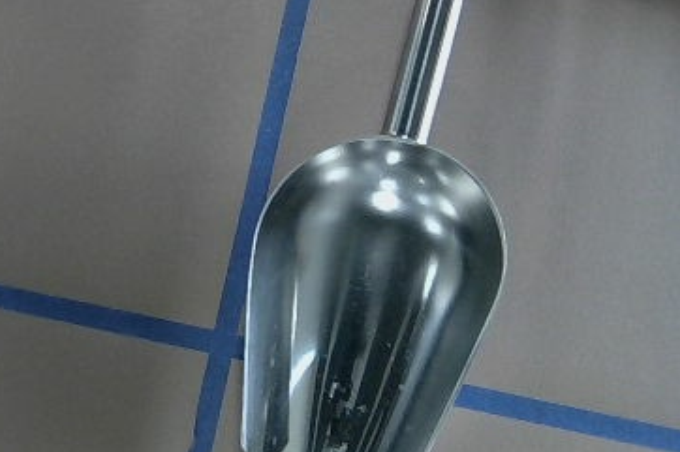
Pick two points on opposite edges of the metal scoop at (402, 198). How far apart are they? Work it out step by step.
Real span ≈ 8.1 cm
Edge pixels: (302, 165), (502, 231)
Span in pixels = √((502 - 302)² + (231 - 165)²) = 211 px
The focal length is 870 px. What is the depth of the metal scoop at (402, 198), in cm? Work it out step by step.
Depth = focal length · real span / span in pixels = 870 · 8.1 / 211 = 33.4 cm
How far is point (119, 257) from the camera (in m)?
0.37
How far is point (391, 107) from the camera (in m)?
0.34
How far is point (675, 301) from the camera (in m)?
0.37
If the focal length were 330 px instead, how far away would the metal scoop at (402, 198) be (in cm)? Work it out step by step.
Depth = focal length · real span / span in pixels = 330 · 8.1 / 211 = 12.7 cm
